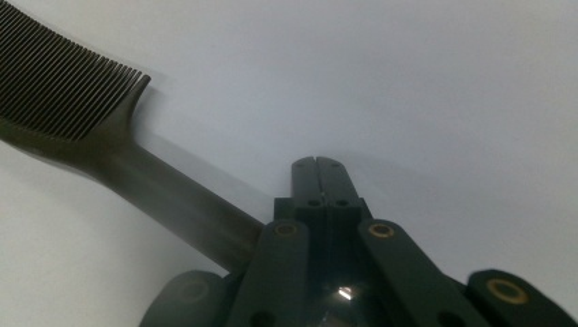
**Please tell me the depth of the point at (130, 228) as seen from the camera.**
Its depth is about 110 millimetres.

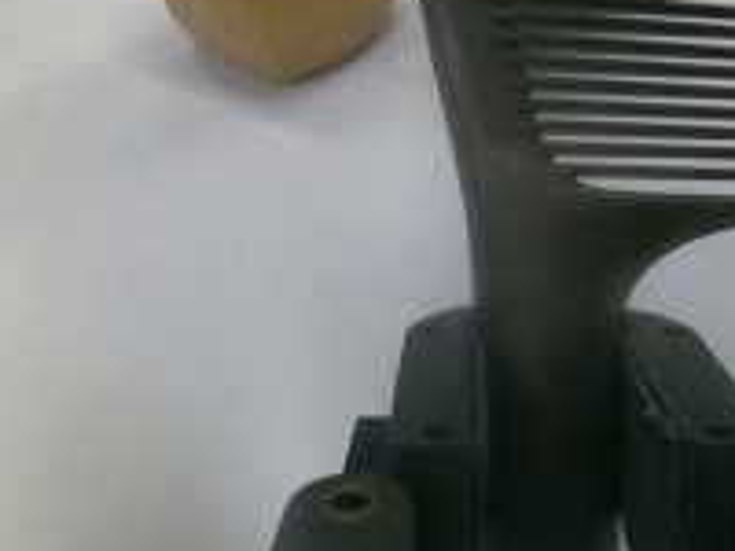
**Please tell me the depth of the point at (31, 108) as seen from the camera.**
Its depth is about 315 millimetres.

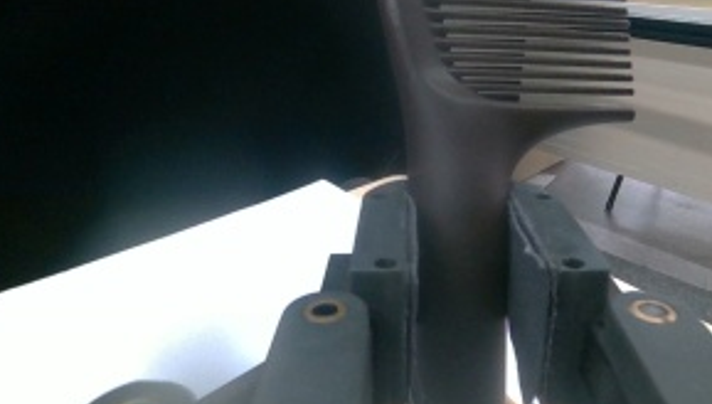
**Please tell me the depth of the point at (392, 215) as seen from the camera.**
Its depth is about 94 millimetres.

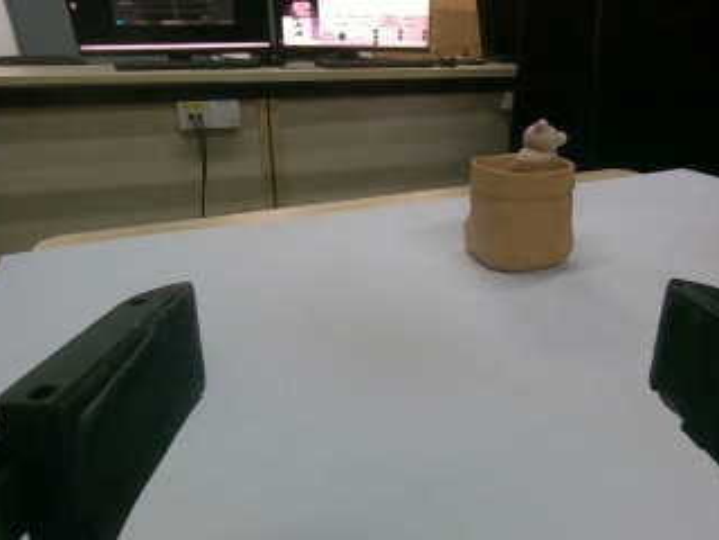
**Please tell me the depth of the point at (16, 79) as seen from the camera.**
Its depth is about 1218 millimetres.

